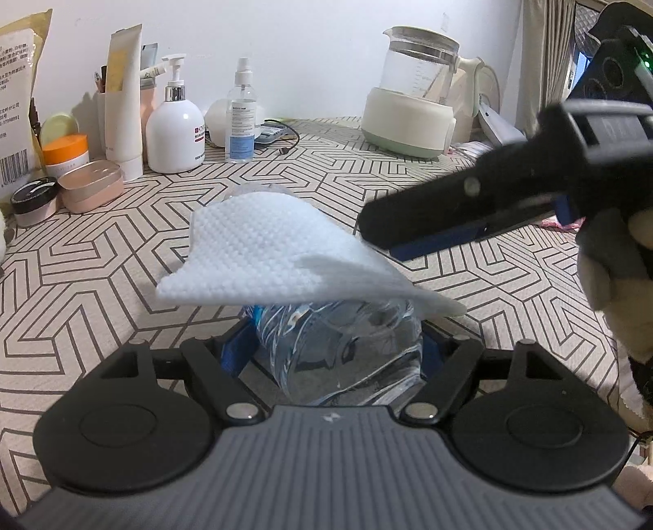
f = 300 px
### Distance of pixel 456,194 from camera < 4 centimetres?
No

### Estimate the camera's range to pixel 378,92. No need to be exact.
Roughly 46 centimetres

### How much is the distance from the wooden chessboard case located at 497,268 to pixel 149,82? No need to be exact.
Not in the image

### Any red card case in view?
No

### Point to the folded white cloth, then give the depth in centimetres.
269,257, 11 centimetres

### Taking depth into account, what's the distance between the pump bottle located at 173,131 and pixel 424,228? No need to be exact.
Roughly 31 centimetres

